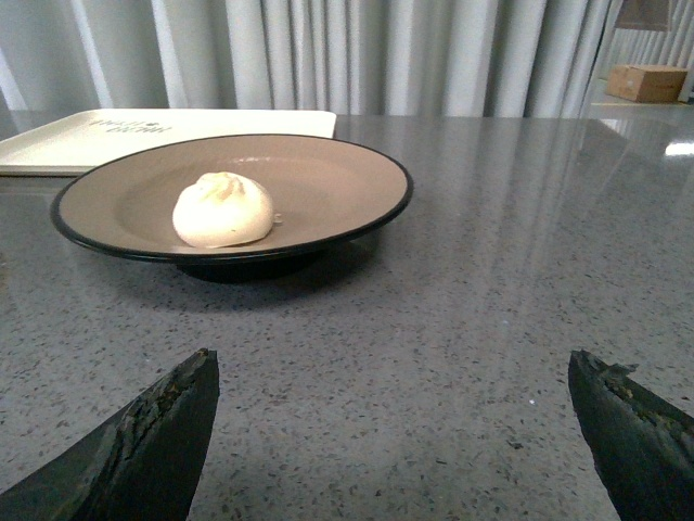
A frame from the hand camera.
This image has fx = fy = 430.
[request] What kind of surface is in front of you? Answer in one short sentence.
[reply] It is a shiny, speckled grey surface.
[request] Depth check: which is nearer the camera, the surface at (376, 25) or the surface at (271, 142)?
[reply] The surface at (271, 142)
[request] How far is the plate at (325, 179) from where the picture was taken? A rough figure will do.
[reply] Approximately 34 cm
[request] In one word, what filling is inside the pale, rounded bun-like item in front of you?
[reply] Unknown
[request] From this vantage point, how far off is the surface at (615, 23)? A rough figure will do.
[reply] Approximately 64 cm
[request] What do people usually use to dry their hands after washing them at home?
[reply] A hand towel
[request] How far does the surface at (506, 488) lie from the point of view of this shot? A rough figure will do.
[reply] Approximately 15 cm
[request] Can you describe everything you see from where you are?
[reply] A brown dish with a dark rim holds a pale, rounded item that looks like a bun, and a cream tray with some writing on it lies behind the dish. Pale curtains hang in the background, with a brown box at the upper right. Two dark gripper fingers reach in from the bottom corners of the view.
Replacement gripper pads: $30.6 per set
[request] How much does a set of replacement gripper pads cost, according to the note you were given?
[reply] $30.6 per set
